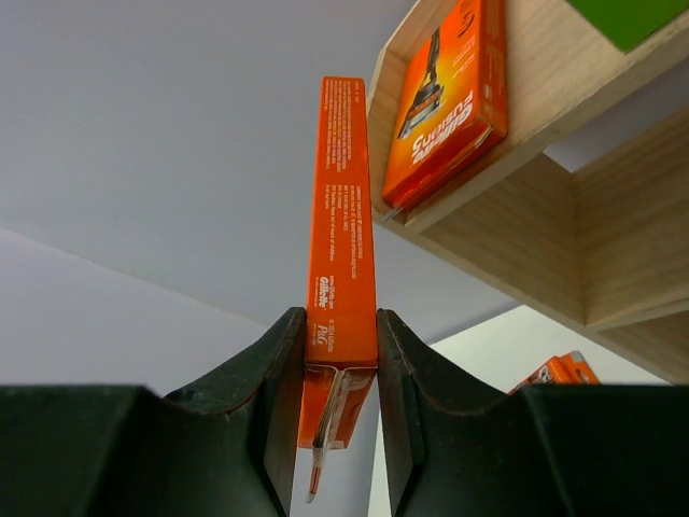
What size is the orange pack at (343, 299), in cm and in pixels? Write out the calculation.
Physical size ≈ 17.7 cm
Edge pixels: (335, 447), (356, 78)
Apparent size = √((356 - 335)² + (447 - 78)²) = 370 px
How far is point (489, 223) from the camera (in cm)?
38.4
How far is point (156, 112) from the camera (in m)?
0.559
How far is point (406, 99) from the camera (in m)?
0.364
